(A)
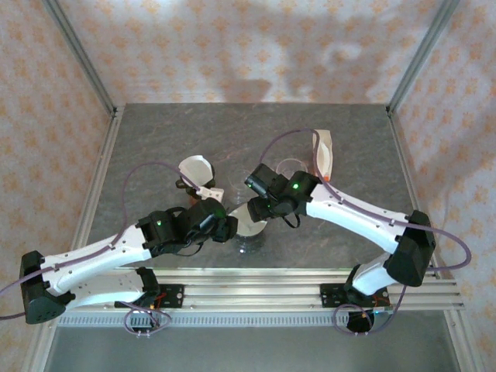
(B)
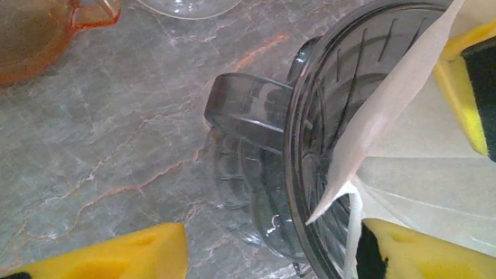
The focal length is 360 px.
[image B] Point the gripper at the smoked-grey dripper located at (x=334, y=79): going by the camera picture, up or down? Up.
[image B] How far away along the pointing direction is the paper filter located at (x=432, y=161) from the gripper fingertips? 4.5 cm.
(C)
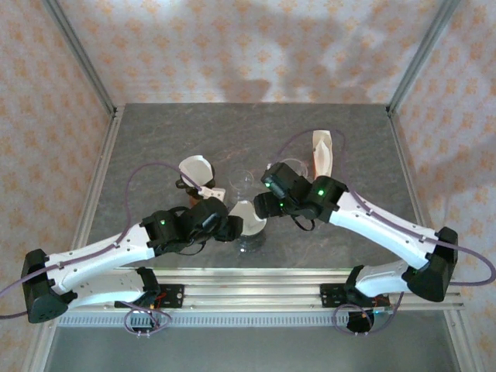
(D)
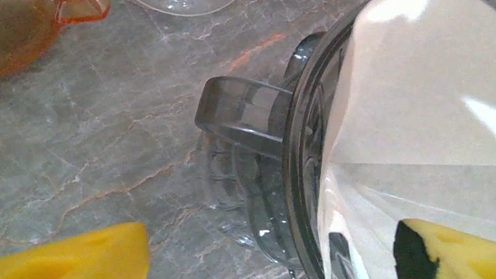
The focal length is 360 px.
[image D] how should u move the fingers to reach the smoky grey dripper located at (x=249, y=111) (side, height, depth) 0.6 cm to the left, 3.1 cm up, 1.3 cm forward.
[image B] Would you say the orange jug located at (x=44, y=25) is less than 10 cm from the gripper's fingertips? No.
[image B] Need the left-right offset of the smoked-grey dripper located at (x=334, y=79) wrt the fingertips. 2.0 cm to the right.
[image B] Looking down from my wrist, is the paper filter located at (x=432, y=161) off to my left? No.
